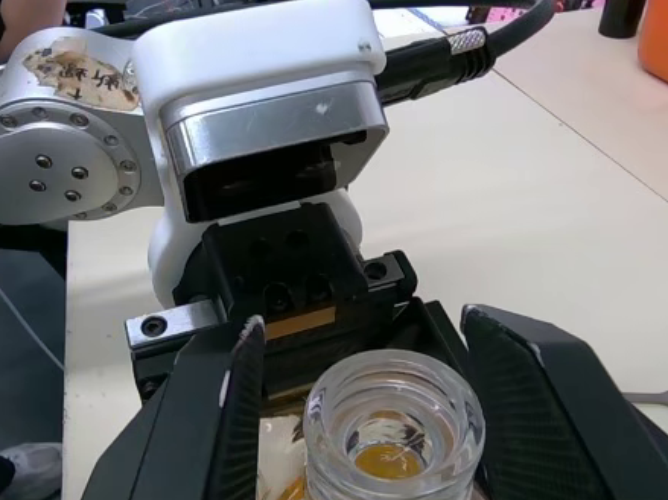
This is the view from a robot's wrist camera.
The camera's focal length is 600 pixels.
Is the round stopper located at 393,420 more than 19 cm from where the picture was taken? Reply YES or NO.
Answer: NO
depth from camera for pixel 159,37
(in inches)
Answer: 4.0
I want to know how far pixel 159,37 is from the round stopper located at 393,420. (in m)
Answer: 0.075
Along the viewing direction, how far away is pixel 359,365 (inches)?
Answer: 3.9
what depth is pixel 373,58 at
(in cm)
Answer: 10.7
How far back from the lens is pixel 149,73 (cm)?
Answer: 10.1
